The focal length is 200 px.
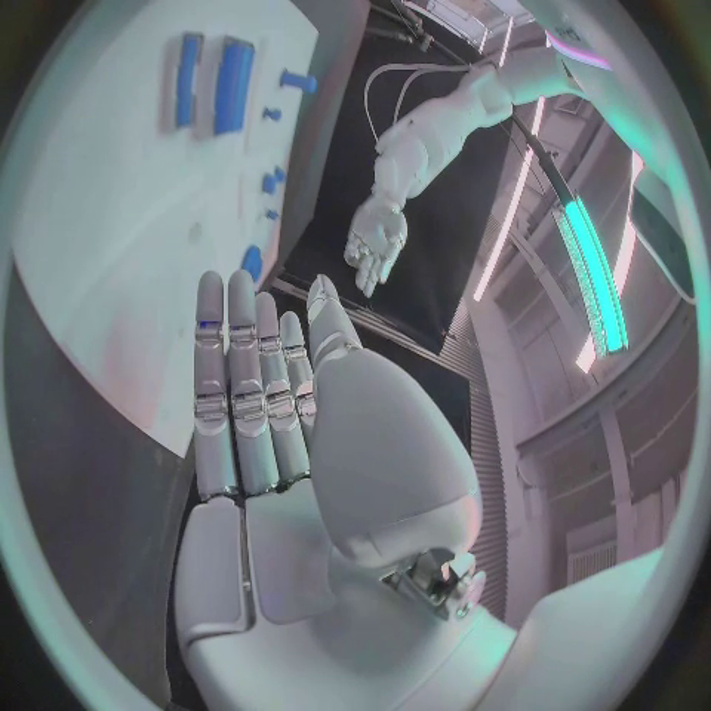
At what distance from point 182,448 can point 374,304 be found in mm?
1091

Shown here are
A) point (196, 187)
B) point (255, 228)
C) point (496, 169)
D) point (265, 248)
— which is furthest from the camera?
point (496, 169)

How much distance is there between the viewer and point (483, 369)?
5.032ft

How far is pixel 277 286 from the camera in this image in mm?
1001

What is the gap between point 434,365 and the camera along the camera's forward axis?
122.1 centimetres

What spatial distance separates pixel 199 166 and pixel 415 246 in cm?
107.4

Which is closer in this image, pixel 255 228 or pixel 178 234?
pixel 178 234

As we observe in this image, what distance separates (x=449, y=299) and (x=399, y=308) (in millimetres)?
328

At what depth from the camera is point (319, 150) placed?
0.471m

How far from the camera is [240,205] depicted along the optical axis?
7.99 inches

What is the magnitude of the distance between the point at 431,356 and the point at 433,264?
1.622ft

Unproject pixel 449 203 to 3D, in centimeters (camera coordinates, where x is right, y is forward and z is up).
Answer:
(54.3, 88.0, 65.5)

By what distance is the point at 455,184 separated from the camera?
82.8 centimetres

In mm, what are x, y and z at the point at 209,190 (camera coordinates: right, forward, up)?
(-130, 137, 124)

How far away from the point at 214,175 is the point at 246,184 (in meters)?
0.073

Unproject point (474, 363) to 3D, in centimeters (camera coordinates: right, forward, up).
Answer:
(107.2, 150.6, -5.4)

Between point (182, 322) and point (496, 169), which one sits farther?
point (496, 169)

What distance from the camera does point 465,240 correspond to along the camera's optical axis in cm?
96.7

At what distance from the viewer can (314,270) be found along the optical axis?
1033 millimetres

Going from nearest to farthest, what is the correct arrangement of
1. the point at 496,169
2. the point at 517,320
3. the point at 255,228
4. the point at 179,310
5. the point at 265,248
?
the point at 179,310 < the point at 255,228 < the point at 265,248 < the point at 496,169 < the point at 517,320

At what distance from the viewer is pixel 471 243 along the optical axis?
0.971 metres

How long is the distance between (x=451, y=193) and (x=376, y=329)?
29.70 inches

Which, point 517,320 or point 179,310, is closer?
point 179,310
